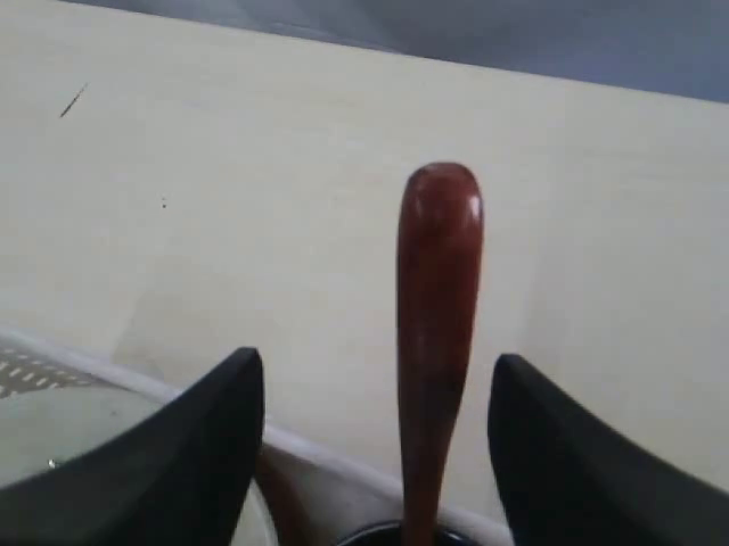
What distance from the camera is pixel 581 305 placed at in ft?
0.830

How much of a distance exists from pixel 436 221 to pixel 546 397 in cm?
3.8

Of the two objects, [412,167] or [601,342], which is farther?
[412,167]

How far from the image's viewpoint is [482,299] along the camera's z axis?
0.846ft

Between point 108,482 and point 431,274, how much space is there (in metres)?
0.051

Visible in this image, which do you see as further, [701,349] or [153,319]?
[153,319]

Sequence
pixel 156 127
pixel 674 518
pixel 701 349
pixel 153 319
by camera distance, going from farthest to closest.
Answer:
pixel 156 127 > pixel 153 319 > pixel 701 349 > pixel 674 518

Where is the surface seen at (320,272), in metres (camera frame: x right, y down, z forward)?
(-0.021, 0.011, 0.271)

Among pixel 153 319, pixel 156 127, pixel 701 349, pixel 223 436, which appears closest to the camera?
pixel 223 436

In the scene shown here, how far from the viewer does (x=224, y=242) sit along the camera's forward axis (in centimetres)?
28.2

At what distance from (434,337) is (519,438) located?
25 mm

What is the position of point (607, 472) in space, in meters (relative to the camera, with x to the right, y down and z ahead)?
(0.031, 0.029, 0.073)

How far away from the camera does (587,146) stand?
0.283 metres

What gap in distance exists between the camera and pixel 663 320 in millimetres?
247

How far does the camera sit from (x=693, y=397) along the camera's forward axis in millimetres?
234

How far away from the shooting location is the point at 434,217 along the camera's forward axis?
0.083m

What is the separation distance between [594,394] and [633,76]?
399 mm

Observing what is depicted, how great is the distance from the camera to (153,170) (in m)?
0.302

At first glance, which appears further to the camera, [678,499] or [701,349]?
[701,349]

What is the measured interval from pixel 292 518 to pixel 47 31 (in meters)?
0.317

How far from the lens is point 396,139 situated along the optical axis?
29.5 centimetres

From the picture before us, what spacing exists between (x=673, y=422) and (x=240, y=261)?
0.203 meters

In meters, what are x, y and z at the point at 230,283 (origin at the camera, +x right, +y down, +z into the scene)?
(-0.065, 0.017, 0.273)
